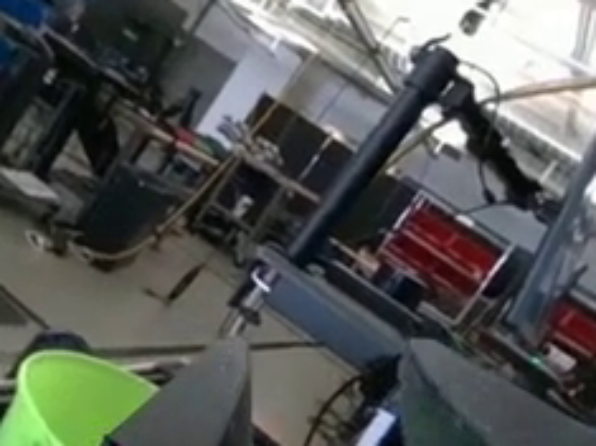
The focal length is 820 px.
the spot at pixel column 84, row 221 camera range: 4.66 meters
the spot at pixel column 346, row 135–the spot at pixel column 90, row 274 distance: 1.81 meters
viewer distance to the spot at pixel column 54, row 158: 5.06 meters
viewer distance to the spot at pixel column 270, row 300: 1.22 meters
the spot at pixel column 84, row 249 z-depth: 4.71 meters
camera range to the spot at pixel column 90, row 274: 4.38 meters
